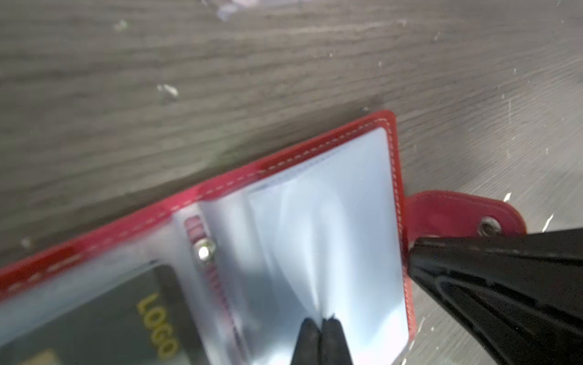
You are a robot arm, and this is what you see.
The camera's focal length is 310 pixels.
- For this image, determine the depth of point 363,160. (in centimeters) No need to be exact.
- approx. 11 cm
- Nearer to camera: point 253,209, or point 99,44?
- point 99,44
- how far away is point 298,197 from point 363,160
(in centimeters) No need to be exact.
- approx. 3 cm
